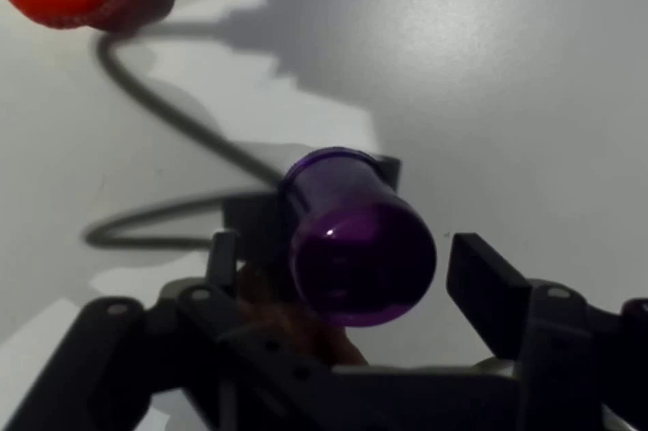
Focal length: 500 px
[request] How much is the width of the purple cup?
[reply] 43 mm
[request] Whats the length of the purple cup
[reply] 71 mm
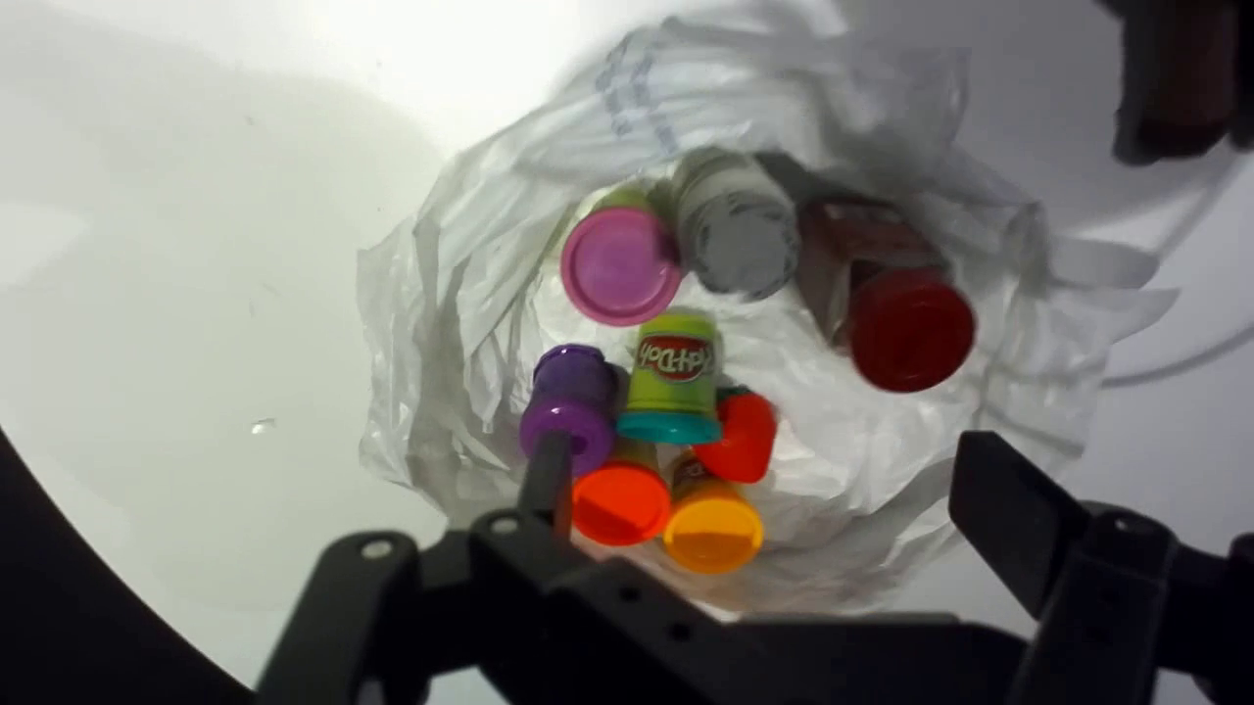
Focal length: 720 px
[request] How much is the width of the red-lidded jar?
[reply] 51 mm
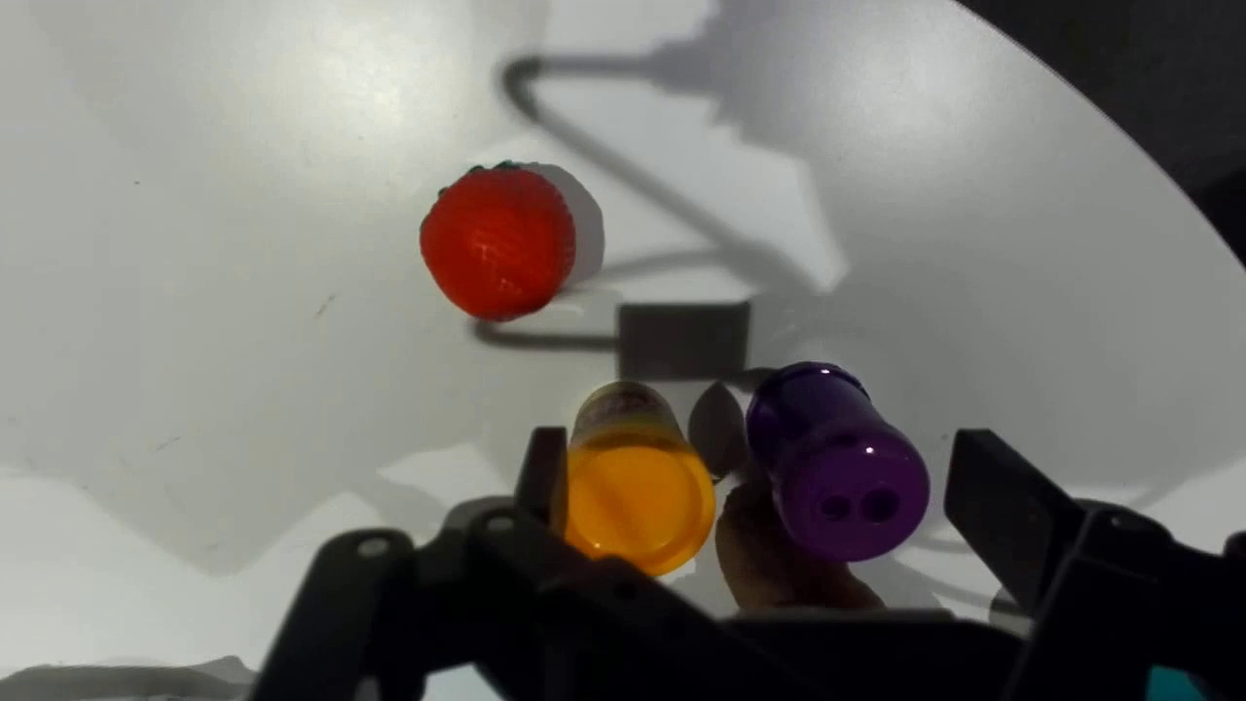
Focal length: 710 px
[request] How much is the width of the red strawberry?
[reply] 46 mm
